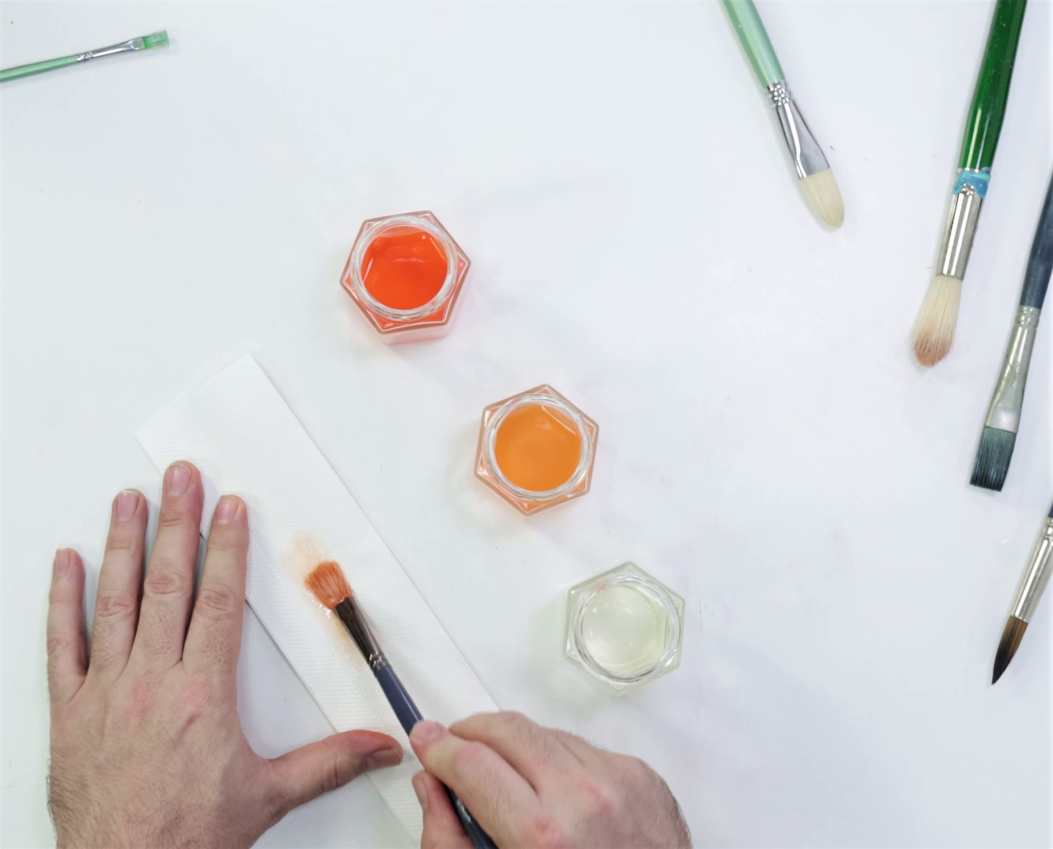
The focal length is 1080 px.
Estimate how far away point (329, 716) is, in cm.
45.9
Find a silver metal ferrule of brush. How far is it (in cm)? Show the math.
Position in the image: (1014, 372)
Opposite edges: (999, 430), (1030, 306)
Apparent size = √((1030 - 999)² + (430 - 306)²) = 128 px
True size ≈ 5.6 cm
Distance from the camera = focal length × true size / apparent size = 1080 × 5.6 / 128 = 47.2 cm
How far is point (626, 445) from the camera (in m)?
0.48
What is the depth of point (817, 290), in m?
0.49
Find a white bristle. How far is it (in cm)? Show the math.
Position in the image: (937, 320)
Opposite edges: (926, 365), (949, 277)
Apparent size = √((949 - 926)² + (365 - 277)²) = 91 px
True size ≈ 4.0 cm
Distance from the camera = focal length × true size / apparent size = 1080 × 4.0 / 91 = 47.5 cm
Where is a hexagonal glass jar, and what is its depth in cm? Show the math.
Position in the image: (417, 315)
Opposite edges: (399, 215), (413, 340)
Apparent size = √((413 - 399)² + (340 - 215)²) = 126 px
True size ≈ 5.4 cm
Distance from the camera = focal length × true size / apparent size = 1080 × 5.4 / 126 = 46.3 cm
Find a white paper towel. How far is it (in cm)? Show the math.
Position in the image: (299, 542)
Opposite edges: (202, 385), (417, 837)
Apparent size = √((417 - 202)² + (837 - 385)²) = 501 px
True size ≈ 21.4 cm
Distance from the camera = focal length × true size / apparent size = 1080 × 21.4 / 501 = 46.1 cm
